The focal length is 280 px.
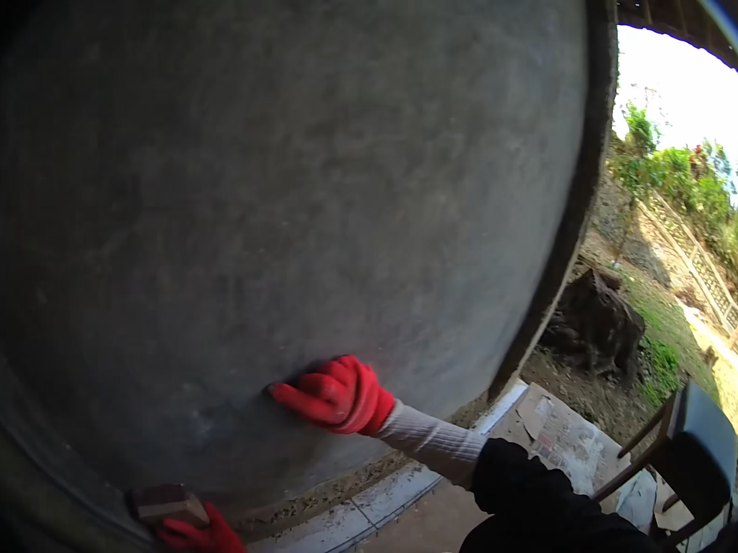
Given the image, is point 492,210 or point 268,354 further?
point 492,210

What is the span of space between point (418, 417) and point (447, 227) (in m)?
0.234

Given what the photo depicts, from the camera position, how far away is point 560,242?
626 mm

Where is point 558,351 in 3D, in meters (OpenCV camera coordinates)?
(0.969, 0.375, 1.177)

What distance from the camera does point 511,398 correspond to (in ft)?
2.818

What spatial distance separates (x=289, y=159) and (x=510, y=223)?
35.8 cm

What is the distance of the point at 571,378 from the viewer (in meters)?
1.056

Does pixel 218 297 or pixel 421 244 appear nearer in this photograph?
pixel 218 297

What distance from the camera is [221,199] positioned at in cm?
16.1

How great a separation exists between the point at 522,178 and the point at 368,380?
366 millimetres

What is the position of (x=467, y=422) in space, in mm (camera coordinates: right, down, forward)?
(307, 455, 761)

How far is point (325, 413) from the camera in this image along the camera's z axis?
0.258m

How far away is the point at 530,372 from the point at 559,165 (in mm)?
987

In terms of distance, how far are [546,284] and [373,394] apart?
0.619m

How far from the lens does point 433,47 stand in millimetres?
190

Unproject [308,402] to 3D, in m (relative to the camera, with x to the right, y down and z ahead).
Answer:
(-0.060, 0.123, 0.254)

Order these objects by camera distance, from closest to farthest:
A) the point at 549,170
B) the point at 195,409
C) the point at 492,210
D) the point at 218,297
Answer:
1. the point at 218,297
2. the point at 195,409
3. the point at 492,210
4. the point at 549,170

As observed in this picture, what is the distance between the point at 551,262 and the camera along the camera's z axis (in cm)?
63.9

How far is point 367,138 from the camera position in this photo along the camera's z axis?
0.207m

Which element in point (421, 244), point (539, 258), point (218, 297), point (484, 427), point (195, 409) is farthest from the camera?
point (484, 427)

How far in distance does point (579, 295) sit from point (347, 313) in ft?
4.897

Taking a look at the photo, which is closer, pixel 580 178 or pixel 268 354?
pixel 268 354

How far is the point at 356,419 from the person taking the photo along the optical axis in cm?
28.2
